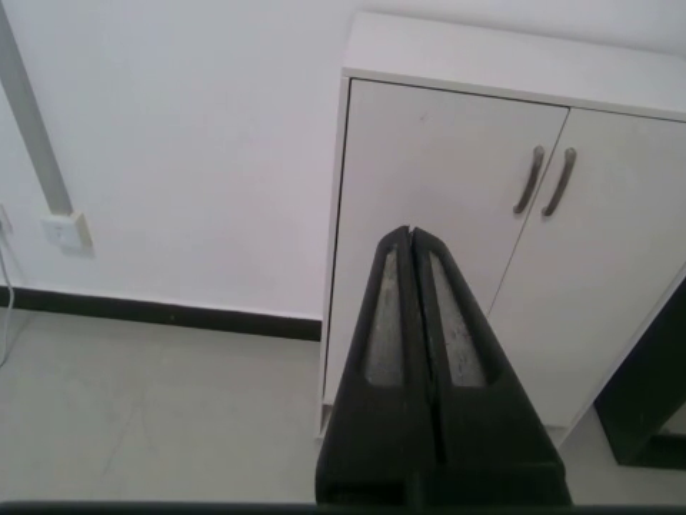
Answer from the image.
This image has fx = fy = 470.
Prompt: Point (672, 222) is how far from point (662, 256)?
[a] 82mm
[b] 129mm
[c] 52mm
Response: c

Prompt: Need the farther of point (129, 444) and point (662, 256) from the camera.
[a] point (662, 256)
[b] point (129, 444)
Response: b

Prompt: the depth at point (359, 258)?
[a] 408mm
[b] 839mm
[c] 585mm
[d] 284mm
Response: c

Prompt: How far back from the lens is point (185, 176)?
[a] 475mm
[b] 840mm
[c] 269mm
Response: b

Prompt: How much extra depth does point (53, 291) have over point (672, 222)?
[a] 511mm
[b] 291mm
Response: a

Prompt: What's the range from the camera to point (540, 59)?
[a] 552mm
[b] 1105mm
[c] 2214mm
Response: a

